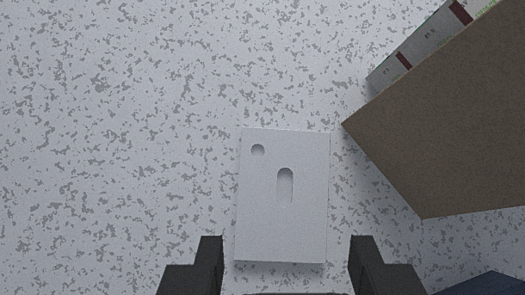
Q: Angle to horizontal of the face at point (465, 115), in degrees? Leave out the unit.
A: 74
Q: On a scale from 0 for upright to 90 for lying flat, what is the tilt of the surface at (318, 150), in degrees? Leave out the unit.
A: 90
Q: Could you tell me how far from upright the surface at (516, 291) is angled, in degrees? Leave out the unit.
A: 90
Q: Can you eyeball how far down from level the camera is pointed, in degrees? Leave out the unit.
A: 83
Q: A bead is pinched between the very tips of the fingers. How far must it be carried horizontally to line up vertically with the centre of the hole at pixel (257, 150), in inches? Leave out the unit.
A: 2
